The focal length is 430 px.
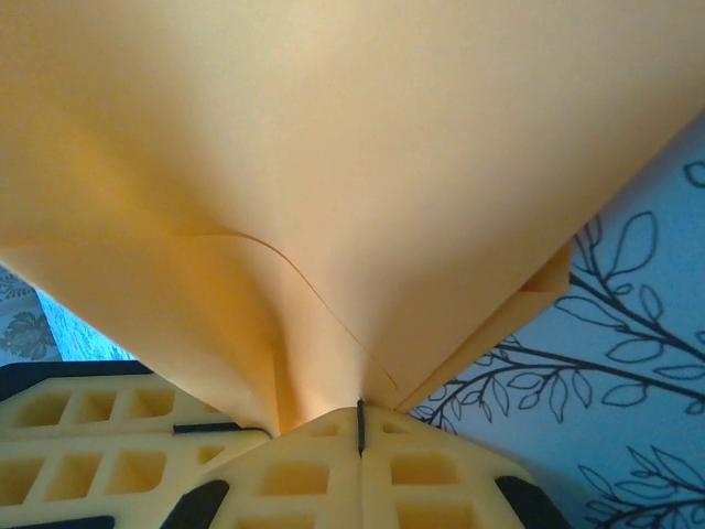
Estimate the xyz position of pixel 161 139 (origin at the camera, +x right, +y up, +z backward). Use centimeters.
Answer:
(-3.1, 2.0, -6.8)

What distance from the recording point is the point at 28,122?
0.208 feet

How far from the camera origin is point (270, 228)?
2.96 inches

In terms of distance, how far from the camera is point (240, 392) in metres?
0.09

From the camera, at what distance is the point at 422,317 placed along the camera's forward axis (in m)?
0.07

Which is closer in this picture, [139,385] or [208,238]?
[208,238]

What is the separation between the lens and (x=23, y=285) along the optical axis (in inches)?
22.33

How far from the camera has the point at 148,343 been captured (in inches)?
3.09

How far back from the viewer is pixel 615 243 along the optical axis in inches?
1.93

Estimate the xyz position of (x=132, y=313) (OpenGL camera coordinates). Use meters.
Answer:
(-0.039, -0.009, -0.075)

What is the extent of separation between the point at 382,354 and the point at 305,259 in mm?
22

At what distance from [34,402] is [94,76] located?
82mm

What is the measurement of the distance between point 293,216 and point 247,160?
1.2cm

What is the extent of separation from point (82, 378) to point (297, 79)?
9.8 cm

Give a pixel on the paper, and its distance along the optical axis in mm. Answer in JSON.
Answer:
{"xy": [353, 165], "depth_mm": 62}

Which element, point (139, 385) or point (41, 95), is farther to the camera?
point (139, 385)

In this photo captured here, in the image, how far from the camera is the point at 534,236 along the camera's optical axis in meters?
0.05

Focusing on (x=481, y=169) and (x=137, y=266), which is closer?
(x=481, y=169)
